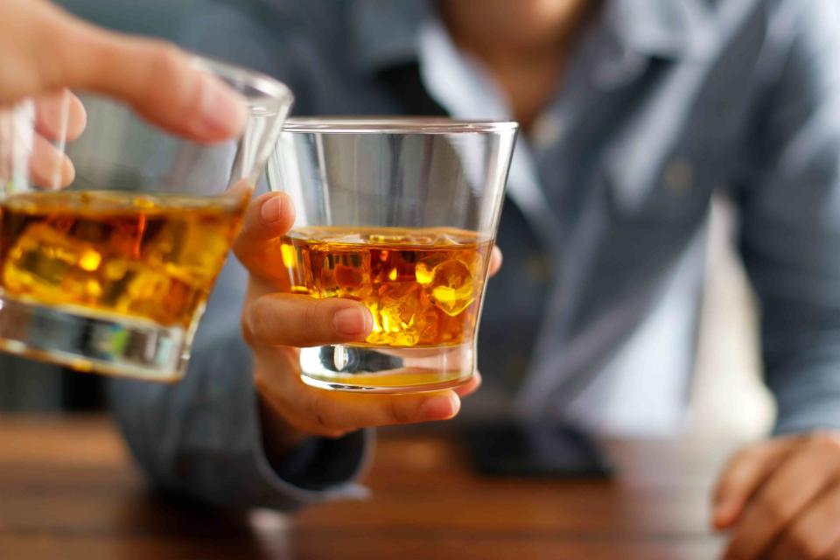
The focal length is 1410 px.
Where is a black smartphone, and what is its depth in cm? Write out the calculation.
Location: (535, 450)
Edges: (465, 441), (610, 462)
Size in pixels = sqrt((610 - 465)^2 + (462 - 441)^2) = 147 px
Physical size ≈ 8.2 cm
Distance = focal length * physical size / size in pixels = 1410 * 8.2 / 147 = 78.7 cm
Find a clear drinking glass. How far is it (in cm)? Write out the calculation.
Location: (394, 239)
Edges: (388, 118), (399, 391)
Size in pixels = sqrt((399 - 388)^2 + (391 - 118)^2) = 273 px
Physical size ≈ 9.5 cm
Distance = focal length * physical size / size in pixels = 1410 * 9.5 / 273 = 49.1 cm
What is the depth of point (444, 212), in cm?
49.3
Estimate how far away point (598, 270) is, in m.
1.00
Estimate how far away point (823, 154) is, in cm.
93.4
